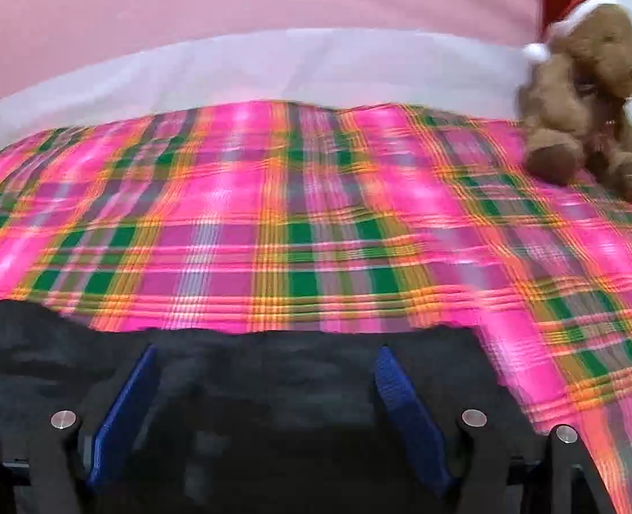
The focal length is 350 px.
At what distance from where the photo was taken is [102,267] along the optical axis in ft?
1.072

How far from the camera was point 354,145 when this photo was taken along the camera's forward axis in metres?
0.554

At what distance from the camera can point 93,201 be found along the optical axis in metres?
0.426

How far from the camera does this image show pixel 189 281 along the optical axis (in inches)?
12.56

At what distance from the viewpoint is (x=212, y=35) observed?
58.0 centimetres

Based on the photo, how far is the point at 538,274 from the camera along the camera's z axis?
336 millimetres

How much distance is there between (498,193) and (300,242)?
12.32 inches

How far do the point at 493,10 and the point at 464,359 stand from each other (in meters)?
0.709

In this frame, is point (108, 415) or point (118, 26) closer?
point (108, 415)

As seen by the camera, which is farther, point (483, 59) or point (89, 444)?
point (483, 59)

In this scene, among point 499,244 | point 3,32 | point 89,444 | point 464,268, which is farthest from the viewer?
point 3,32

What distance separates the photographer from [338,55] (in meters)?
0.621

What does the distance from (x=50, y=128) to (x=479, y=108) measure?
3.376ft

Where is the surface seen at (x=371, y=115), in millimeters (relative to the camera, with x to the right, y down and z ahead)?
(113, -271, 639)

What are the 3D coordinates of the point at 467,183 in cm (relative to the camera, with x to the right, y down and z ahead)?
(22.7, -10.7, 48.3)

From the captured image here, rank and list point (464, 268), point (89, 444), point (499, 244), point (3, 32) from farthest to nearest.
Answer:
point (3, 32), point (499, 244), point (464, 268), point (89, 444)

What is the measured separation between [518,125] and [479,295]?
0.581 metres

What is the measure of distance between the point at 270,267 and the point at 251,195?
5.27 inches

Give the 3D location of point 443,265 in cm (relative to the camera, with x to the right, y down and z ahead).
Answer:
(13.0, 0.8, 34.2)

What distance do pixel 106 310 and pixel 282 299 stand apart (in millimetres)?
167

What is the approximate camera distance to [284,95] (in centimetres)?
67.4

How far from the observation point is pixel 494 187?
0.479 m

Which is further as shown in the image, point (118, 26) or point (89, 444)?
point (118, 26)
